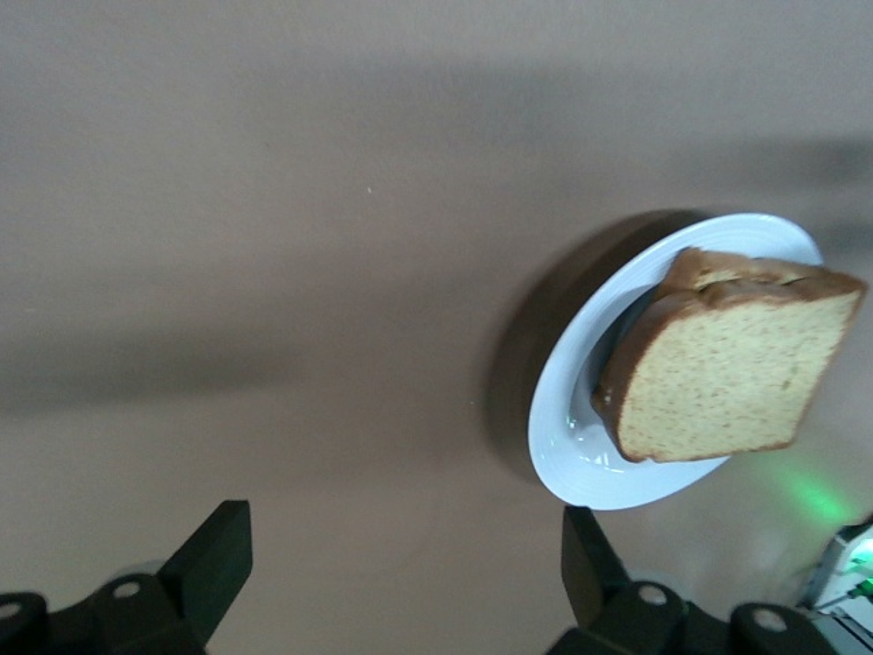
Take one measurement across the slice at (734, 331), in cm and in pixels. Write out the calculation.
Actual span: about 12.8 cm
Edges: (670, 460), (771, 260)
Span in the image = sqrt((771 - 670)^2 + (460 - 260)^2) = 224 px
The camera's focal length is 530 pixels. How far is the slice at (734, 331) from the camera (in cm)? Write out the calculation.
Depth = focal length * actual span / span in the image = 530 * 12.8 / 224 = 30.3 cm
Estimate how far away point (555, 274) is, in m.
0.303
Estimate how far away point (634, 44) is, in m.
0.251
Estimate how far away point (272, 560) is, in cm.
33.7
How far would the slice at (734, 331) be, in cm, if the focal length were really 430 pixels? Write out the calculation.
Depth = focal length * actual span / span in the image = 430 * 12.8 / 224 = 24.6 cm
